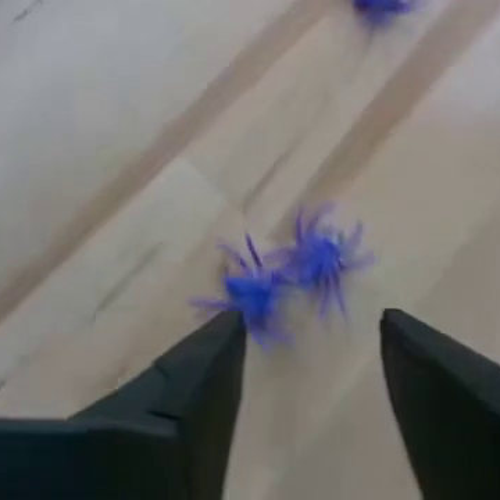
Operator: I need the distance from the fingertips to the purple spider decoration at (x=256, y=285). Tell me briefly.
Robot: Roughly 3.2 cm.
